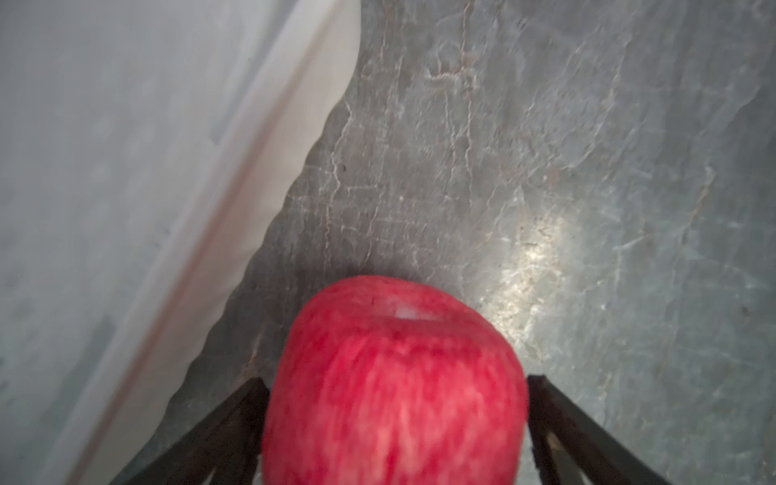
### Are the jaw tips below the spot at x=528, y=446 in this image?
no

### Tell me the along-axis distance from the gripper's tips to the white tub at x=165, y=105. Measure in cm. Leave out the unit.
5.9

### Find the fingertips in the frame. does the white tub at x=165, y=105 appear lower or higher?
higher

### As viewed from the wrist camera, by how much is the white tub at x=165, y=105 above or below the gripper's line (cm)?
8.4 up

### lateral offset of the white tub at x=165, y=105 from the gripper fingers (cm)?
9.2 left

